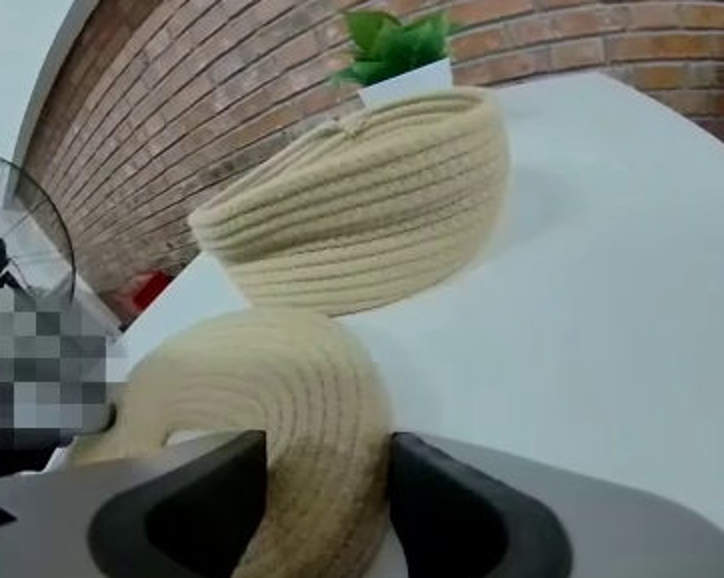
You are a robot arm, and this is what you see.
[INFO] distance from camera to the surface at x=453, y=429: 11.0 centimeters.
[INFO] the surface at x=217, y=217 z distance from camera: 16.1 centimeters.
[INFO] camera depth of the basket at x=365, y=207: 14.7 centimeters.
